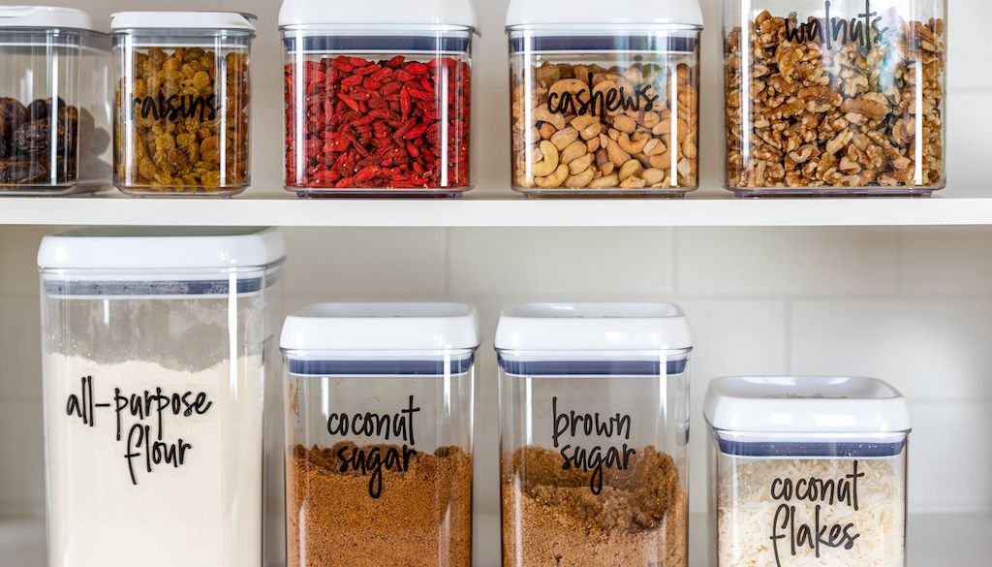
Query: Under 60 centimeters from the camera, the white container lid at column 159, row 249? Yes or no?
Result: no
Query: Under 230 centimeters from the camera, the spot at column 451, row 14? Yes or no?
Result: yes
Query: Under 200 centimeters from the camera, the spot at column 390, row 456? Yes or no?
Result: yes
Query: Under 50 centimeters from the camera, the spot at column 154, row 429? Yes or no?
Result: no
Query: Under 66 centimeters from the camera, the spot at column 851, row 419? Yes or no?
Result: no
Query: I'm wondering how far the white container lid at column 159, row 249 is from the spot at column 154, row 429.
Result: 4.1 inches
